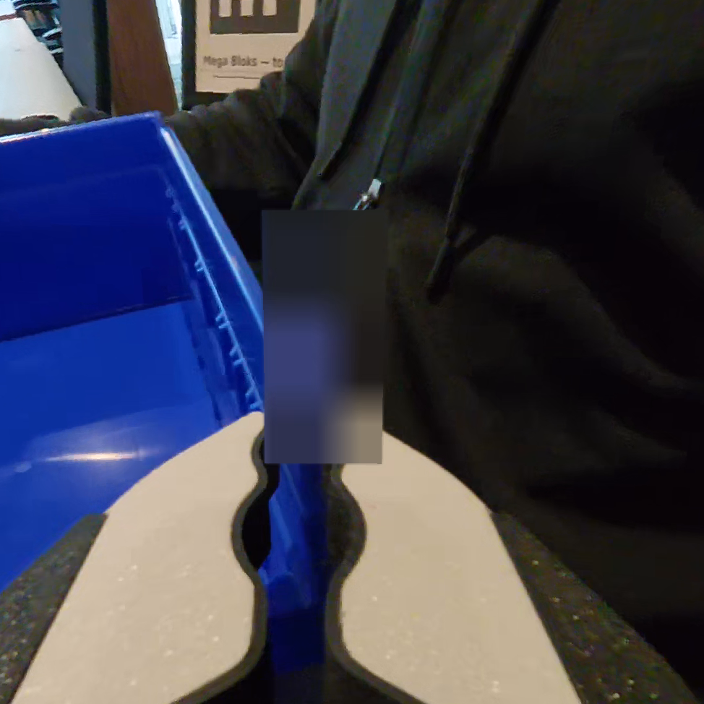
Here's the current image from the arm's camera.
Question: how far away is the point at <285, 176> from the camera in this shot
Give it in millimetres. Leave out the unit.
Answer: 457

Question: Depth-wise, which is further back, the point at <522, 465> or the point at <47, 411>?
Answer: point at <47, 411>

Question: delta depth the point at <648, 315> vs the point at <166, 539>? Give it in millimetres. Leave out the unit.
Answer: 118

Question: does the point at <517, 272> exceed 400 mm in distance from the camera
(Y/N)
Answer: N

